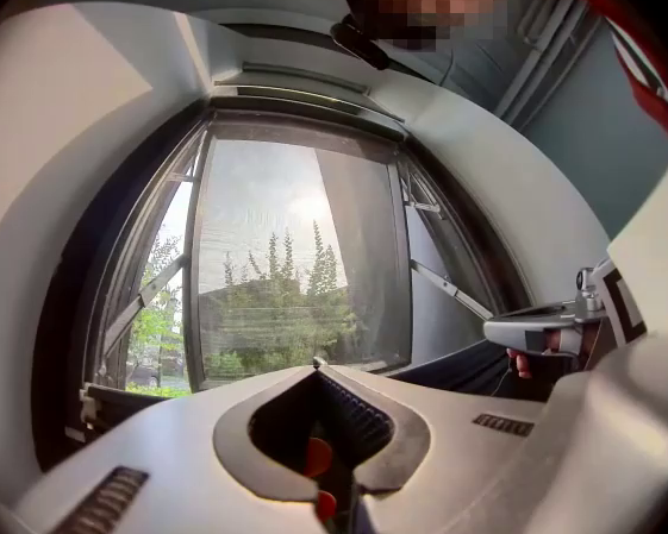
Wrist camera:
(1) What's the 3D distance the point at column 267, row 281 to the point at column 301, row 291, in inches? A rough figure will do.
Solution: 4 in
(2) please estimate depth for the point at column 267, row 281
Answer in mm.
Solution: 463 mm
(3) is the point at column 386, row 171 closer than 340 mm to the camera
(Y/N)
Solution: N
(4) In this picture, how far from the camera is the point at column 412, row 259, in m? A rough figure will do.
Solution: 0.60 m
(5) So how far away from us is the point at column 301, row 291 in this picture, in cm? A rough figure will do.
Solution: 50 cm
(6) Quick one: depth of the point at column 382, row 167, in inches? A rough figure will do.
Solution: 26 in
